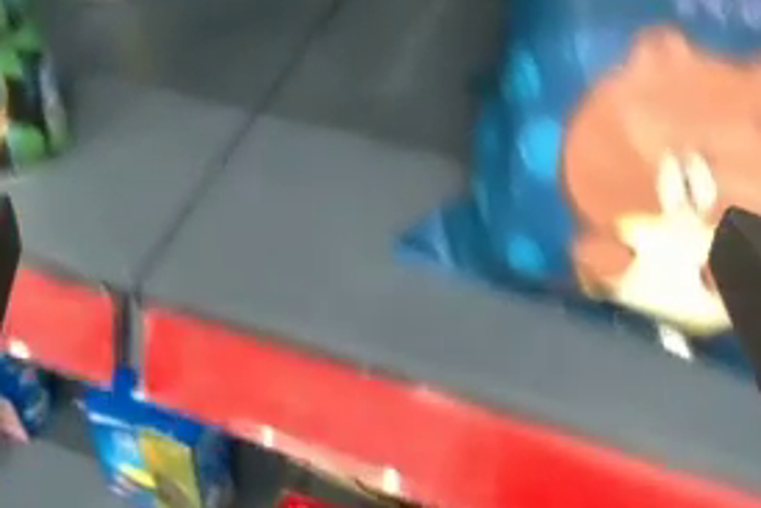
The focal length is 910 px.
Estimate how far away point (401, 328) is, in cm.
36.3
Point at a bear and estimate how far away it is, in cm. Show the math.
Location: (695, 131)
Opposite edges: (668, 324), (722, 57)
Apparent size = sqrt((722 - 668)^2 + (324 - 57)^2) = 272 px
Physical size: about 9.3 cm
Depth = focal length * physical size / apparent size = 910 * 9.3 / 272 = 31.1 cm
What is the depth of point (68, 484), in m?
0.784
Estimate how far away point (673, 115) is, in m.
0.301
